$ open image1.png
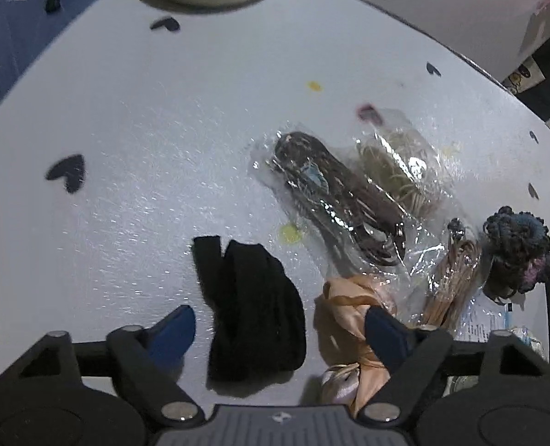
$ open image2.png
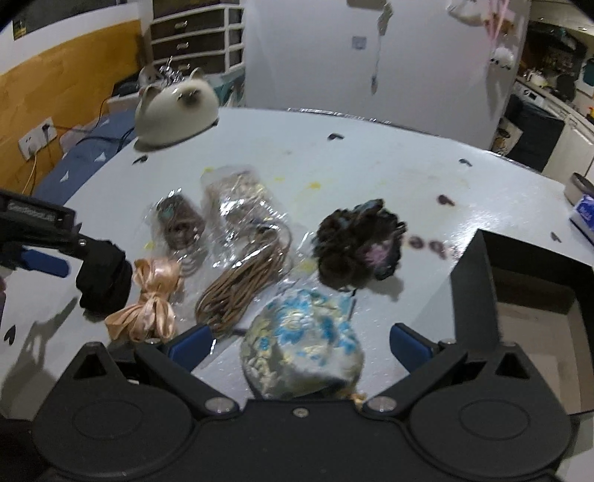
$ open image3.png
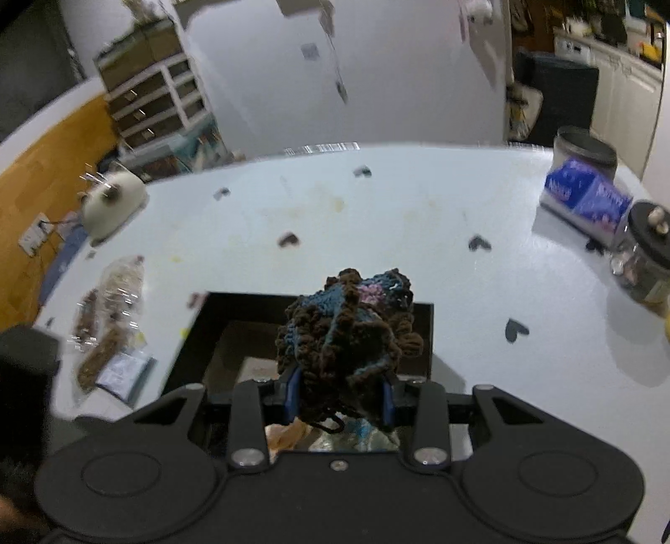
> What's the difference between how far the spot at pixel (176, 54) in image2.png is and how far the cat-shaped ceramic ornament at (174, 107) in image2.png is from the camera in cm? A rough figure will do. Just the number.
36
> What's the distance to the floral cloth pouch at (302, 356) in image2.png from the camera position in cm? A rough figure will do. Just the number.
16
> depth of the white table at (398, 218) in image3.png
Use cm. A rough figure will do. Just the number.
38
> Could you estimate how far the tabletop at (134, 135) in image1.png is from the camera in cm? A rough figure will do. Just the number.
22
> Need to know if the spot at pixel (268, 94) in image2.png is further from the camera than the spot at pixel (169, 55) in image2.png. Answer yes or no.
Yes.
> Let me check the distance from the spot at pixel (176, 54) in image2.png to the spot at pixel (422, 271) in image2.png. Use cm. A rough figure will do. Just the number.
111
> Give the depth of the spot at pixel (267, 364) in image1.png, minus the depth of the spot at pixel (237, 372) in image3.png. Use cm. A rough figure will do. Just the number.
-12
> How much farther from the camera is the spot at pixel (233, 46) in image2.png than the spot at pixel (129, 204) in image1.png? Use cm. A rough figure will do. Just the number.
60
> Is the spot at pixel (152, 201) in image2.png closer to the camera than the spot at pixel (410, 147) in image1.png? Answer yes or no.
No.
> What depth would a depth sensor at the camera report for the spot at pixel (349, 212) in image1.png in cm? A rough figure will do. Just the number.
23
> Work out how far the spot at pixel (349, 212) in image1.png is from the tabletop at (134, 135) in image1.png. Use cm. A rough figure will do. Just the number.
16
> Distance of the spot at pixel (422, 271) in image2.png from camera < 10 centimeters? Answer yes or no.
No.
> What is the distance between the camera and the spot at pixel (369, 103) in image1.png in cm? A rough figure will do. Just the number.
32
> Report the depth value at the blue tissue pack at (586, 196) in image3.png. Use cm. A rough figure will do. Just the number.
28
